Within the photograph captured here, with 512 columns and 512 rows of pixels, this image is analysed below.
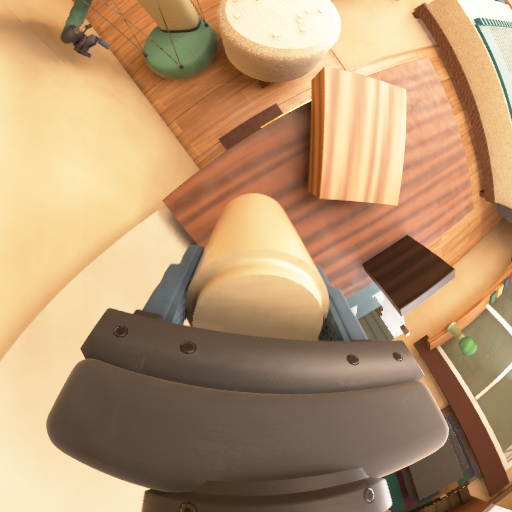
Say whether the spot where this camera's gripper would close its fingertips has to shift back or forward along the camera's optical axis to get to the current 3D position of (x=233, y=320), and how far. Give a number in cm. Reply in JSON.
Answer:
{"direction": "back", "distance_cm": 5.9}

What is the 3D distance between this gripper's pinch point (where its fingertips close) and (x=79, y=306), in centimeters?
26.7

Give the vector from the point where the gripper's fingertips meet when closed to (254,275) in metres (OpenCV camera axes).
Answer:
(0.000, -0.001, -0.069)

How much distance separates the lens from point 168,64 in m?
0.988

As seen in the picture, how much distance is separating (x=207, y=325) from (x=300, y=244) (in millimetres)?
63

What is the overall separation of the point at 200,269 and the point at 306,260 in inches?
1.86

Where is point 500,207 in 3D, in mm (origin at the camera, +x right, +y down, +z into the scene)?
(2659, -527, 1286)

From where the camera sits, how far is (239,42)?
692 millimetres

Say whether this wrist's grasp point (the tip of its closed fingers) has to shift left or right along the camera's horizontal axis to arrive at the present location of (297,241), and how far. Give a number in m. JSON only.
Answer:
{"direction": "right", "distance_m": 0.023}

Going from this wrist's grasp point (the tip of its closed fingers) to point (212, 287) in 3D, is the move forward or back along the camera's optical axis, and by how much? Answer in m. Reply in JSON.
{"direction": "back", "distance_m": 0.066}

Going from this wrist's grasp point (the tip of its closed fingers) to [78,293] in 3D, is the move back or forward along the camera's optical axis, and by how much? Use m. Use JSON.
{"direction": "forward", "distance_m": 0.090}

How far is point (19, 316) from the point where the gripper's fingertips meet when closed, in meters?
0.356

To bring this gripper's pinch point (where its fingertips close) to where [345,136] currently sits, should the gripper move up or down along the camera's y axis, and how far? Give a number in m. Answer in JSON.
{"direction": "up", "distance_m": 0.244}

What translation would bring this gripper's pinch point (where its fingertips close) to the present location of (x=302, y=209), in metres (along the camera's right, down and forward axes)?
(0.117, -0.124, 0.384)

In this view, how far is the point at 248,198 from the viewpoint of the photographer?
0.185 meters

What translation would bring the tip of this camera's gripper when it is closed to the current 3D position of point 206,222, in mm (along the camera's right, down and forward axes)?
(-124, -93, 392)

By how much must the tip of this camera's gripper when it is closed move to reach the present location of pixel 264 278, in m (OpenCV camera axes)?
(0.004, 0.001, -0.068)

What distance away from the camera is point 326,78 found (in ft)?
1.029

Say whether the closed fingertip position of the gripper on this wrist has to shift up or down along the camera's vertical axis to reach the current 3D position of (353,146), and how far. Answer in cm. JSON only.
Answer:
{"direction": "up", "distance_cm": 22.7}

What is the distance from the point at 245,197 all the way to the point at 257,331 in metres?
0.128
